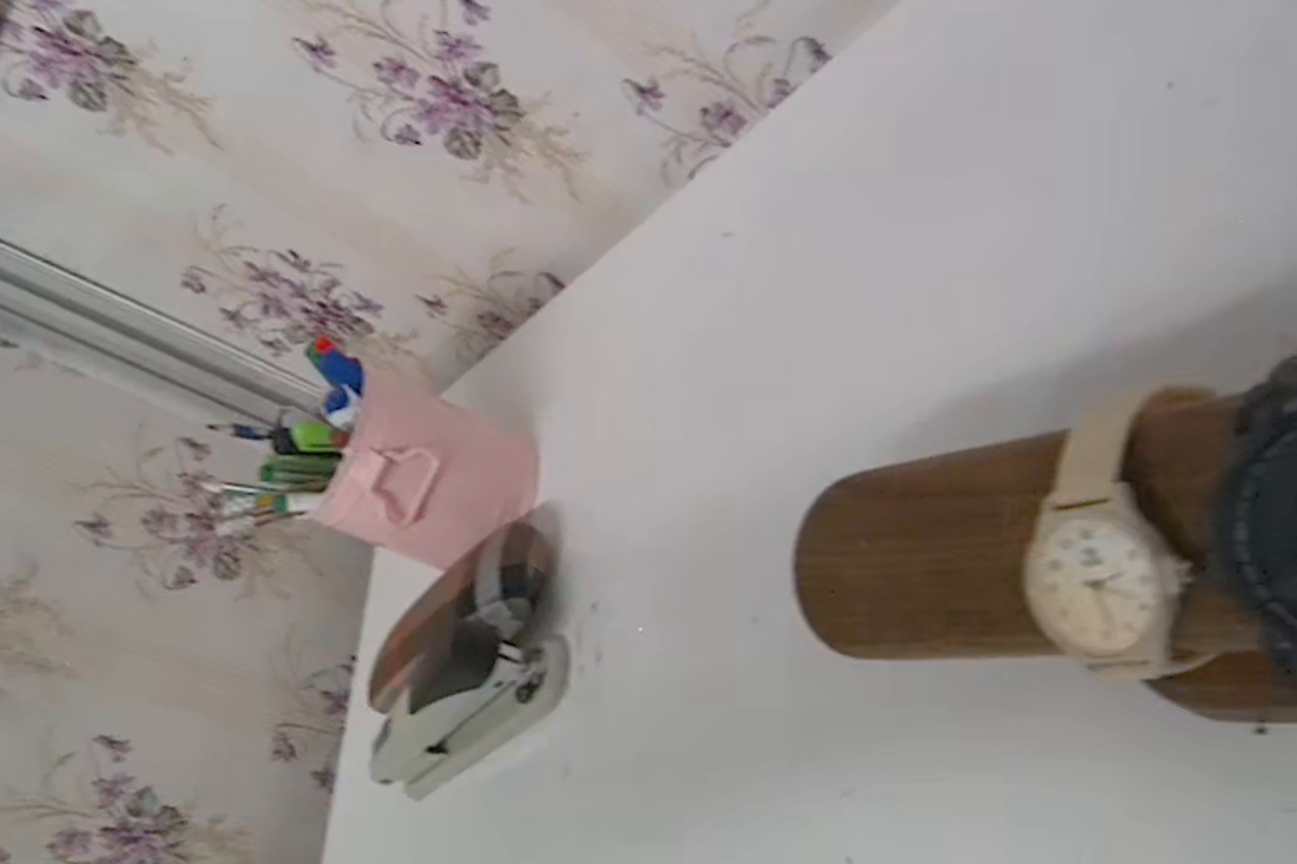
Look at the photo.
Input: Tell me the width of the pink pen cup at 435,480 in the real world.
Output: 4.3 inches
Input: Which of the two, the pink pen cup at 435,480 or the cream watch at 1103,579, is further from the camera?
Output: the pink pen cup
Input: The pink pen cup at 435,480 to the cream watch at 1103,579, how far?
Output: 17.1 inches
